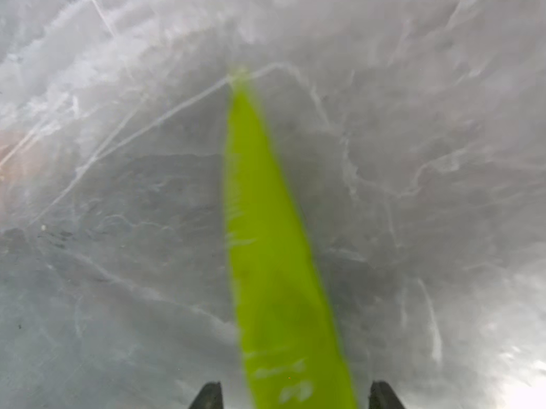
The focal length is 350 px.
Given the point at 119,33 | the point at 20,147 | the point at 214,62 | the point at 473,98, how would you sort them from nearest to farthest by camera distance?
the point at 473,98 → the point at 214,62 → the point at 119,33 → the point at 20,147

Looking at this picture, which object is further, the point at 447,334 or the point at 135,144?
the point at 135,144

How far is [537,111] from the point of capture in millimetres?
105

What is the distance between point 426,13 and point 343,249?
3.33 inches

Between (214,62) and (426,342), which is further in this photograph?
(214,62)

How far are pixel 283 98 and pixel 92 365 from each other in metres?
0.148

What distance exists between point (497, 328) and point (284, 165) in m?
0.092

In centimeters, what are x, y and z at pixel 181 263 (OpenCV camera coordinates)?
(-3.9, 2.4, 15.9)

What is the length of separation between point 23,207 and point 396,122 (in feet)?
0.633

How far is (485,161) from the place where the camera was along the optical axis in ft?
0.365

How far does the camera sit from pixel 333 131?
0.132 m

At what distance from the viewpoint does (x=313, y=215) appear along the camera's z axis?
0.443ft

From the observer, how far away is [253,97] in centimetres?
14.5

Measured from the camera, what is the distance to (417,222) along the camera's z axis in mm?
120

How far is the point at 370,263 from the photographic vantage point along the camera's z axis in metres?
0.126

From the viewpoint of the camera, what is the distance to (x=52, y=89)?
19.1 centimetres

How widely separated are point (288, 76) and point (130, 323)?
0.125 meters

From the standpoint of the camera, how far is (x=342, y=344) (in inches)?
5.12

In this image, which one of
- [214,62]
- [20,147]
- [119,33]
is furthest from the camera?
[20,147]

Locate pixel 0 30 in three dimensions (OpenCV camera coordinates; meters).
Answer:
(-0.149, -0.090, 0.207)

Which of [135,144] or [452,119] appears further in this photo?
[135,144]

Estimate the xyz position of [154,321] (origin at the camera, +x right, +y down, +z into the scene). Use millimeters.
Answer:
(-52, 49, 164)

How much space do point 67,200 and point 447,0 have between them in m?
0.188
